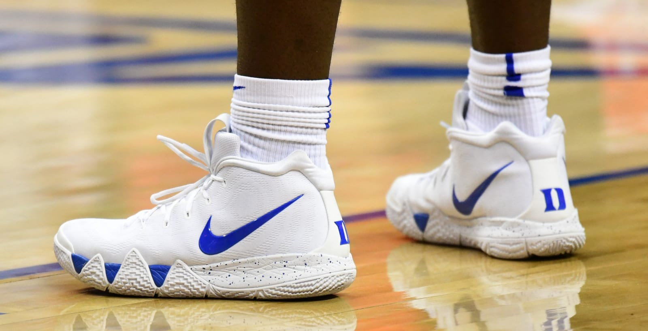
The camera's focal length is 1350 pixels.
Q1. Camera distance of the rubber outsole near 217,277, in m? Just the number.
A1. 1.40

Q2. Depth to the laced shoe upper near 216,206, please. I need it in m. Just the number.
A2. 1.41

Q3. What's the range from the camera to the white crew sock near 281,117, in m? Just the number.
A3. 1.39

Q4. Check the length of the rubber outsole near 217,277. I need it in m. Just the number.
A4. 0.31

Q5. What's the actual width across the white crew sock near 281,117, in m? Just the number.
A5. 0.10

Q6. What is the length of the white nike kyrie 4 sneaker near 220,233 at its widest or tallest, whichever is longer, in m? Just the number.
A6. 0.30

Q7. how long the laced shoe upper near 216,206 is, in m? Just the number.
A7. 0.29

